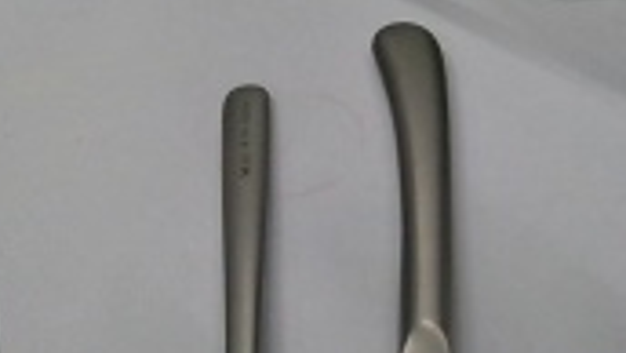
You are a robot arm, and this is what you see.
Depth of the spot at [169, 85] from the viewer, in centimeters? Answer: 23.4 cm
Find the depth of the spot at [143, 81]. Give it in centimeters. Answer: 23.7 cm
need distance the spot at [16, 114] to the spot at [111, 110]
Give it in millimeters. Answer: 30 mm
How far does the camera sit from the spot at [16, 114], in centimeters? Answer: 23.4 cm
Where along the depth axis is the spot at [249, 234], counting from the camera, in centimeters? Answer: 18.8 cm
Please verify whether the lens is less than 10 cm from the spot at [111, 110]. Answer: no
